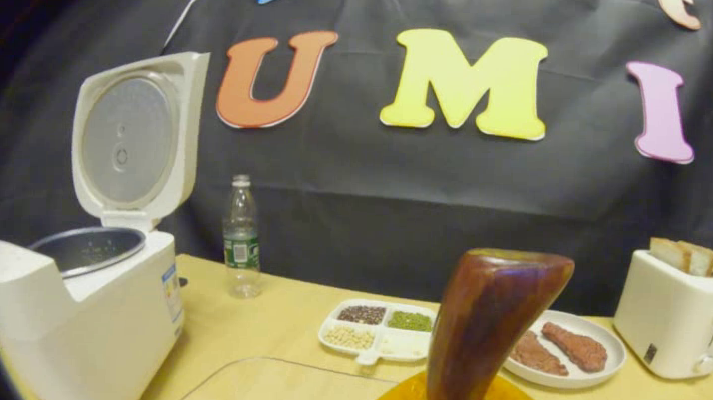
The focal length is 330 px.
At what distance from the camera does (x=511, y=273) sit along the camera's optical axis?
2.55 inches

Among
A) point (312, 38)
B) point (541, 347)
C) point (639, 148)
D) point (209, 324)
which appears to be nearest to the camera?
point (541, 347)

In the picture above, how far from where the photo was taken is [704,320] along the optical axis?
0.180 metres

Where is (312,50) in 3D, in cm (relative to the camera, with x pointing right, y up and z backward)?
(-13.6, 42.5, -72.5)

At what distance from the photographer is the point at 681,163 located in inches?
17.63

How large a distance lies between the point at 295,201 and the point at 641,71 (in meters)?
0.906

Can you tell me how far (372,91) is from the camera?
0.684m

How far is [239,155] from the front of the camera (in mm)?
759

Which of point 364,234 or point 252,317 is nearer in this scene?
point 252,317

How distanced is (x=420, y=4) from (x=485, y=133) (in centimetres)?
44.1

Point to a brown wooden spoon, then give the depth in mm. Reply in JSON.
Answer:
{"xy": [491, 308], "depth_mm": 66}

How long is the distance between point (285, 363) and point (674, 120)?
947mm

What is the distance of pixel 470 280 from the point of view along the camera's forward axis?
6.9cm

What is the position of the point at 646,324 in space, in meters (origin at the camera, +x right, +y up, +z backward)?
(0.400, -0.192, -0.280)

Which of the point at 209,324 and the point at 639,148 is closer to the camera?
the point at 209,324

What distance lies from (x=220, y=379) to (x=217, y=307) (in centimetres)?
21.3

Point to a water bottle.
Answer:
(241, 237)

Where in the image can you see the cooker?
(90, 335)

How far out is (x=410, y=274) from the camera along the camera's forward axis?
0.655 metres

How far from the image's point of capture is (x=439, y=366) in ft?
0.245
